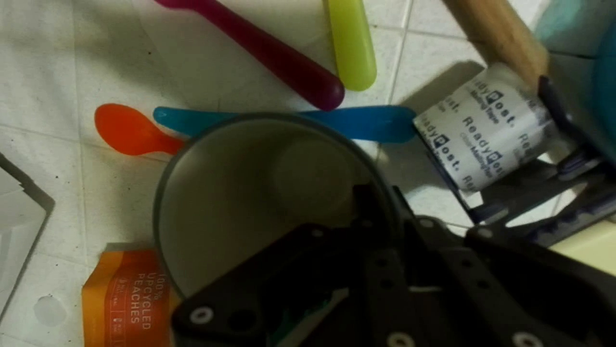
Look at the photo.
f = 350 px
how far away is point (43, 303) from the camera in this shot 31.8 centimeters
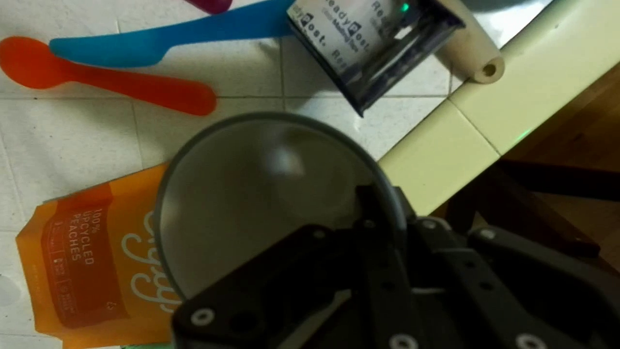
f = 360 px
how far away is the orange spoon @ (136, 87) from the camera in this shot 24.1 centimeters
